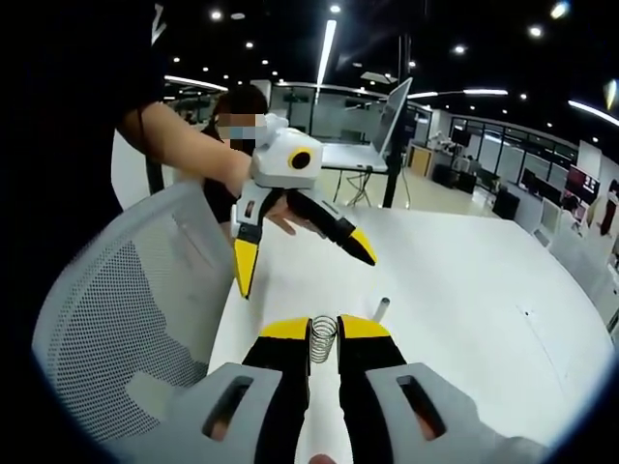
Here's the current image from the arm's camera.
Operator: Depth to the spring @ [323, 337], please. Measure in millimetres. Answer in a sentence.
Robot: Seen from the camera, the spring @ [323, 337] lies at a depth of 112 mm.
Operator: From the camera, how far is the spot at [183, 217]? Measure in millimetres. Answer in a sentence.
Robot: Along the camera's viewing axis, the spot at [183, 217] is 255 mm out.
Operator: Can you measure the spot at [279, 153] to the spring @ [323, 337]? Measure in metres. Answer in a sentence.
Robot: A straight line from the spot at [279, 153] to the spring @ [323, 337] would be 0.171 m long.
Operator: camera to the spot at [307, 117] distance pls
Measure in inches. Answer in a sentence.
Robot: In this image, the depth of the spot at [307, 117] is roughly 197.1 in.
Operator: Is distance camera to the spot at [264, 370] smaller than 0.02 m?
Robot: no
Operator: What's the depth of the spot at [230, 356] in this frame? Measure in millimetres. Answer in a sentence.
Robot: The spot at [230, 356] appears at a camera distance of 200 mm.
